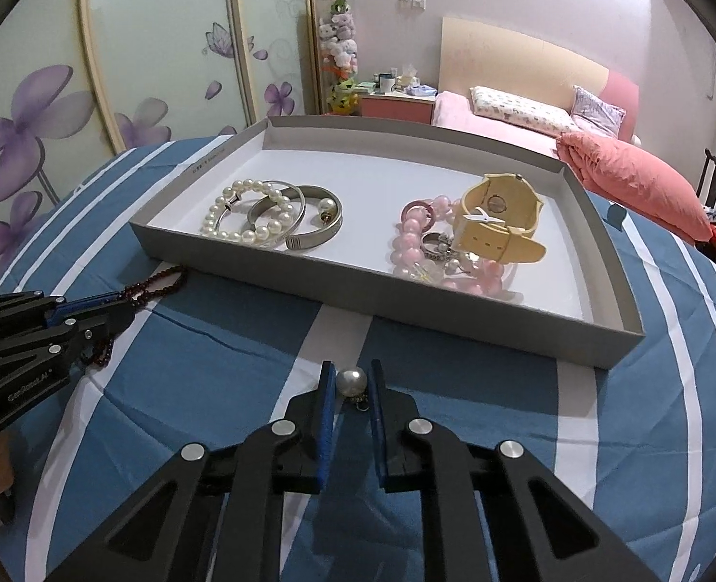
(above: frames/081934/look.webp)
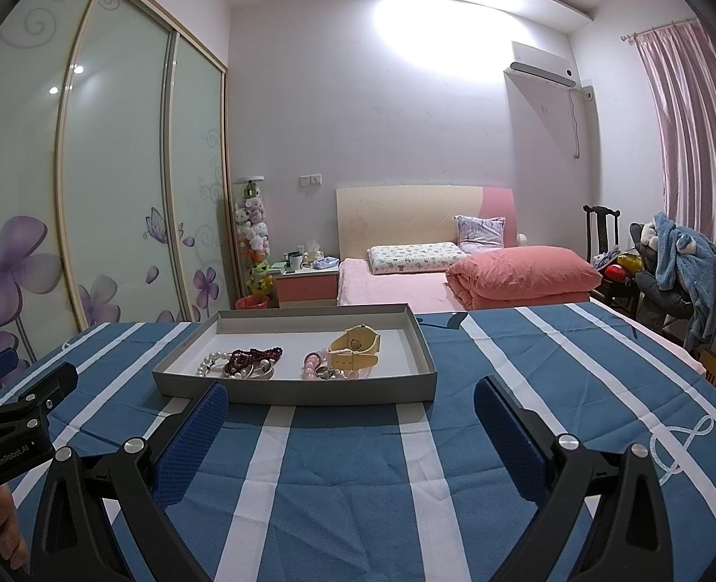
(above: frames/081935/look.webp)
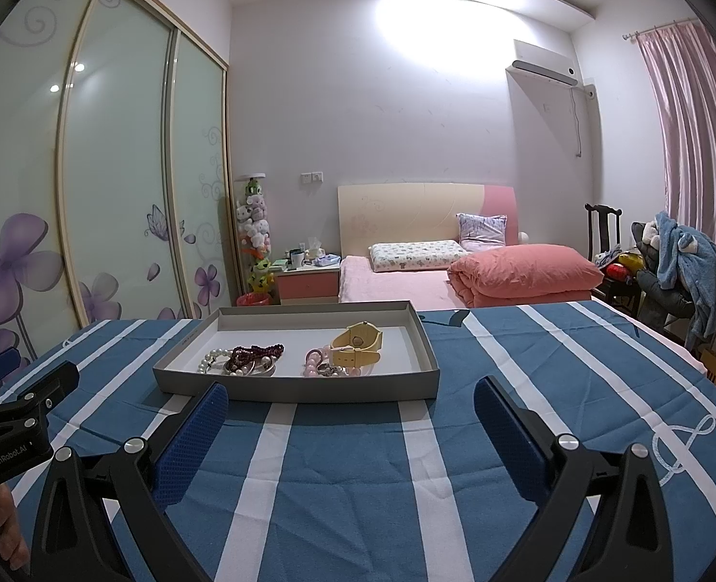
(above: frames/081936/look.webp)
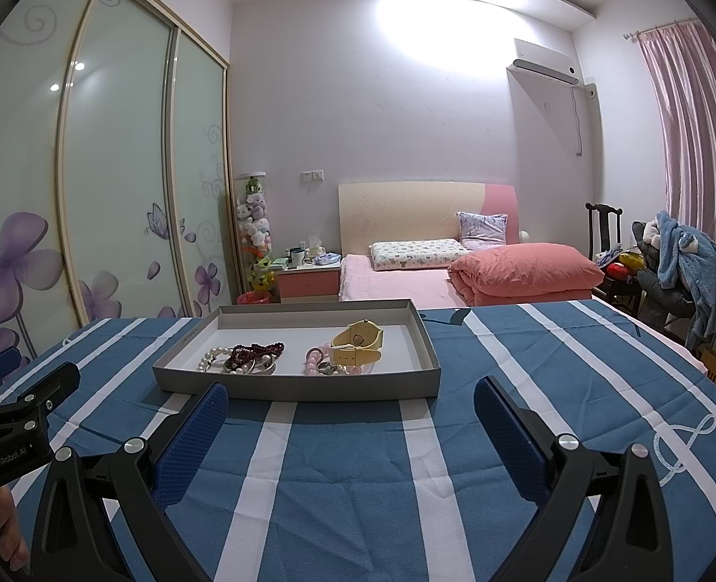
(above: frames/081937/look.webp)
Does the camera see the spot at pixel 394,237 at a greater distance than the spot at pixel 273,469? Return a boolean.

True

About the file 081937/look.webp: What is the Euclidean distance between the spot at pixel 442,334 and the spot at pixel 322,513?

They're about 30.8 centimeters apart.

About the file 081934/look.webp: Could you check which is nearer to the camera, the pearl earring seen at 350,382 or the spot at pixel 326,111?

Looks like the pearl earring seen at 350,382.

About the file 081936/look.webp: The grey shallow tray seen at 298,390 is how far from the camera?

Maybe 27.8 centimeters.

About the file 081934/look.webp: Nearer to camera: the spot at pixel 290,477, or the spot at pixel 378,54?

Going with the spot at pixel 290,477.

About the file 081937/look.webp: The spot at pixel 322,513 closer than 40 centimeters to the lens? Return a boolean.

True

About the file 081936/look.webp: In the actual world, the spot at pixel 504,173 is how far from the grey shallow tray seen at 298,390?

About 254.1 centimeters, straight-line.

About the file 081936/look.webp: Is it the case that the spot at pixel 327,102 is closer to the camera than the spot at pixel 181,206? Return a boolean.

False

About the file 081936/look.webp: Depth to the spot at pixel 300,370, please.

Looks like 34.9 centimeters.

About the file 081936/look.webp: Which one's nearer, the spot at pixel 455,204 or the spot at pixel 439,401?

The spot at pixel 439,401 is nearer.

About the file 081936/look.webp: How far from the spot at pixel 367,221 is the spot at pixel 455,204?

~70.8 centimeters

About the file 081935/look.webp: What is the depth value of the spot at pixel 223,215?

211.3 centimeters, roughly.

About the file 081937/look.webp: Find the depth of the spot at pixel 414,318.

The depth is 42.7 centimeters.

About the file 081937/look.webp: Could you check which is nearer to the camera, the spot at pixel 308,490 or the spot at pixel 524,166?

That's the spot at pixel 308,490.

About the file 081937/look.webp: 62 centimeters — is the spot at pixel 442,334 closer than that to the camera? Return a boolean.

True

